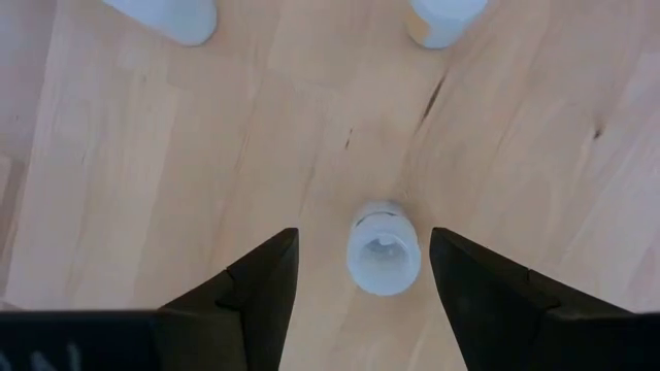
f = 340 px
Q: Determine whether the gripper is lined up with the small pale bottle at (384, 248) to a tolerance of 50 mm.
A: yep
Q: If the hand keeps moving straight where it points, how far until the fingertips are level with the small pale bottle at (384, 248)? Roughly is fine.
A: about 28 mm
